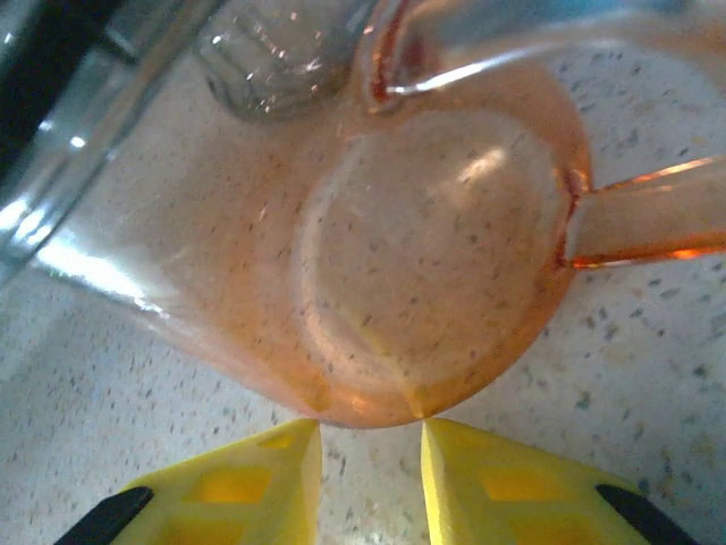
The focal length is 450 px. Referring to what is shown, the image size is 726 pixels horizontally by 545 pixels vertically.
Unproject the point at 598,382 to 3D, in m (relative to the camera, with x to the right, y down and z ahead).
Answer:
(0.046, 0.021, 0.087)

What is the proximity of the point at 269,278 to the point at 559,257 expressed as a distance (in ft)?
0.29

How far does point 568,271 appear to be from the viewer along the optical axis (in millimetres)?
98

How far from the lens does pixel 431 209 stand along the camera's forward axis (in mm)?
124

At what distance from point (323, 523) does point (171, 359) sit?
94 millimetres

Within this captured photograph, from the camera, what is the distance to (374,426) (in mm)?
113

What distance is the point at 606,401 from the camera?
0.09 m

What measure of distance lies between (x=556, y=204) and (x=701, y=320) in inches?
1.49

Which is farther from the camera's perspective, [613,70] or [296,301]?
[296,301]

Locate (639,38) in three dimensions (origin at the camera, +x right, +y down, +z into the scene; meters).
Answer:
(0.067, -0.058, 0.107)

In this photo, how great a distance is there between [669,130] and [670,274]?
3.3 cm

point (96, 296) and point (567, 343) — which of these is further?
point (96, 296)

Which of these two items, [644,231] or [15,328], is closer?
[644,231]

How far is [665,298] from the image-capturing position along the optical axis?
3.37 inches

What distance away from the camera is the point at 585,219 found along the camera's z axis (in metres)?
0.10

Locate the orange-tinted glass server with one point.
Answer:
(431, 261)

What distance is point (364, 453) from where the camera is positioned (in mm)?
111

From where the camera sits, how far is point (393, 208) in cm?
13.2
